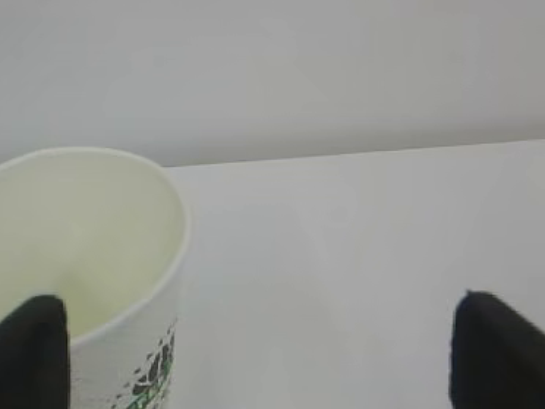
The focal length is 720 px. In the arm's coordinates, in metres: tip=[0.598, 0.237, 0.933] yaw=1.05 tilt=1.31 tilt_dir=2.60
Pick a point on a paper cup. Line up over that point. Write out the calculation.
Paper cup: pixel (78, 225)
Going straight down, the gripper lands: below the image
Offset right in the image: about -0.062 m
Offset up in the image: about 0.128 m
Image right, in the arm's axes = (cos(yaw), sin(yaw)) = (cos(1.05), sin(1.05)) = (0.498, 0.867)
Image up, in the arm's axes = (-sin(yaw), cos(yaw)) = (-0.867, 0.498)
Move = offset right * image right + offset up * image up = -0.062 * (0.498, 0.867) + 0.128 * (-0.867, 0.498) = (-0.142, 0.010) m
Target = tip + move = (0.598, 0.237) + (-0.142, 0.010) = (0.456, 0.247) m
Distance to move = sqrt((-0.142)^2 + 0.010^2) = 0.142 m
Lined up before moving (within 0.02 m)? 0.142 >= 0.02, so no
